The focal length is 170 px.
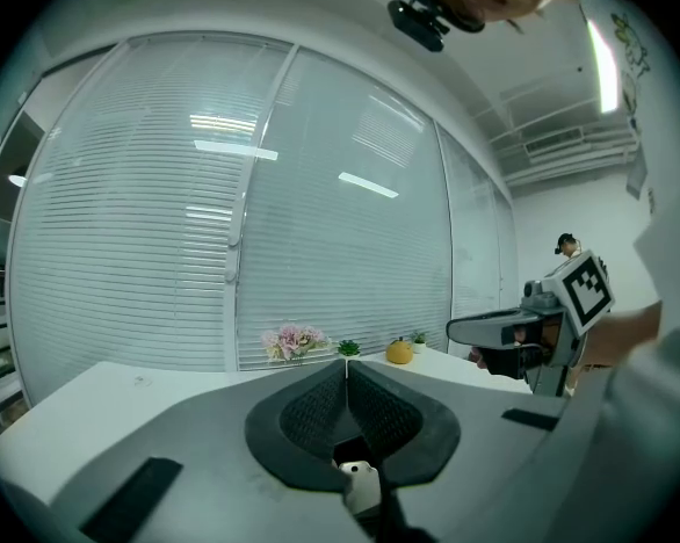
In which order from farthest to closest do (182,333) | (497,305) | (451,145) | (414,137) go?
1. (497,305)
2. (451,145)
3. (414,137)
4. (182,333)

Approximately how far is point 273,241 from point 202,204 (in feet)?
0.792

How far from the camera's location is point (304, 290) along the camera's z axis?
1.803ft

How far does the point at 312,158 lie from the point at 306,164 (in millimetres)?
38

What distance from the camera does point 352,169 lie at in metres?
0.658

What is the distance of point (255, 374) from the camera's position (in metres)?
0.424

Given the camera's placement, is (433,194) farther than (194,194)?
Yes

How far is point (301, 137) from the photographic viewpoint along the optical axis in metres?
0.569

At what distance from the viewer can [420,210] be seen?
2.717 feet

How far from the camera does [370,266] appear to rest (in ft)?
2.192

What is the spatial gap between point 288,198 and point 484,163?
7.315ft

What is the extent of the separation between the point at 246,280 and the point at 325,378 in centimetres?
47.3

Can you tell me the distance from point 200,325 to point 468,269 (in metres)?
1.398

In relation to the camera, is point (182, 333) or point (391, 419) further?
point (182, 333)

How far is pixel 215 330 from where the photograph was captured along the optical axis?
0.415 m

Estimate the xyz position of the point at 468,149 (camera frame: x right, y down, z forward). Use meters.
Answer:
(1.233, -1.199, 1.280)

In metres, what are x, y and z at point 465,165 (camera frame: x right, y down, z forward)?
(1.072, -0.920, 1.186)

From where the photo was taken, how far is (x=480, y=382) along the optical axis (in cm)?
38.0

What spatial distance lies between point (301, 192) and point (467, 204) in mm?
1215

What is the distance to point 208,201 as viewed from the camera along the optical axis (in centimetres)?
42.5

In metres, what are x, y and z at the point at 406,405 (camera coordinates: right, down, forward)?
(0.027, 0.055, 0.058)

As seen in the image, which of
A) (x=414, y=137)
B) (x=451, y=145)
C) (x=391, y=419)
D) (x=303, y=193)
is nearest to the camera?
(x=391, y=419)

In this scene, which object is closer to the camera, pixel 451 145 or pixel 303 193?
pixel 303 193
